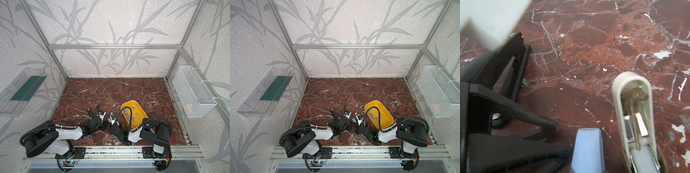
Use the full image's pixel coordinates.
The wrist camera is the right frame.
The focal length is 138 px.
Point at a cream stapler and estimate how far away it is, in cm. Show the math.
Position in the image: (634, 103)
Endpoints: (623, 153), (657, 145)
Span in the image = √((657 − 623)² + (153 − 145)²) = 35 px
True span ≈ 2.5 cm
Depth = focal length × true span / span in the image = 138 × 2.5 / 35 = 9.9 cm
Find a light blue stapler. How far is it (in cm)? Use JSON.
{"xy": [587, 156], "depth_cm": 10.2}
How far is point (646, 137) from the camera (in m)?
0.104
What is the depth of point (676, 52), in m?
0.181
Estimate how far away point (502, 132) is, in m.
0.169
